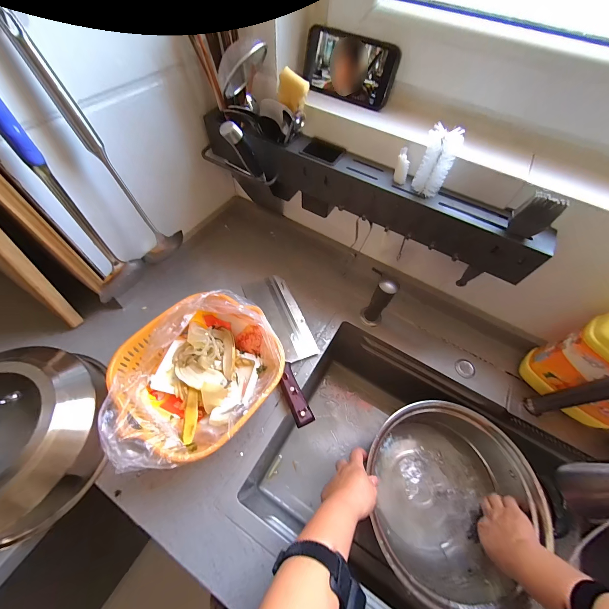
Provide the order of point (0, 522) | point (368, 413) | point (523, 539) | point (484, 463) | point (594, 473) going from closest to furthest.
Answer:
point (594, 473) < point (0, 522) < point (523, 539) < point (484, 463) < point (368, 413)

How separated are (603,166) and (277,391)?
1.971 ft

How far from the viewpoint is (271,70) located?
1.406ft

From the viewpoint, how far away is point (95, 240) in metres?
0.413

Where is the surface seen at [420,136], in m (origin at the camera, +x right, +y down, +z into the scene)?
(0.161, -0.233, 0.377)

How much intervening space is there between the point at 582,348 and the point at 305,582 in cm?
48.8

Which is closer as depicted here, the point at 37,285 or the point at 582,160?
the point at 582,160

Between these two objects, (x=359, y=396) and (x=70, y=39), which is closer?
(x=70, y=39)

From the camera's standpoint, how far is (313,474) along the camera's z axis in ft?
1.961

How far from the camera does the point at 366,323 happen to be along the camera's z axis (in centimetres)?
57.8

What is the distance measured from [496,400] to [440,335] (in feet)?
0.494

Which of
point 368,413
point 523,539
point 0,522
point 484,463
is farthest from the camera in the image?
point 368,413

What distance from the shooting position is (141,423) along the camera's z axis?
1.195ft

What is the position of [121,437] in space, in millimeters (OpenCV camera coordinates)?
(-236, 172, 350)

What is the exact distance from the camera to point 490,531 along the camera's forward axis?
0.433 meters

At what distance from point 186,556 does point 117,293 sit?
1.465ft

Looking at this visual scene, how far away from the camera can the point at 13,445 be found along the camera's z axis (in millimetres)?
413

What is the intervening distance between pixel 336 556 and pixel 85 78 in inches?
30.86

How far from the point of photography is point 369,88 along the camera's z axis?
0.431 meters

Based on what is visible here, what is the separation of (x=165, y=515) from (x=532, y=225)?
0.634 metres

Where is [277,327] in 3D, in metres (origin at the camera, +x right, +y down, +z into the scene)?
(-0.054, 0.045, 0.540)

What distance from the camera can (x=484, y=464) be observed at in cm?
56.9
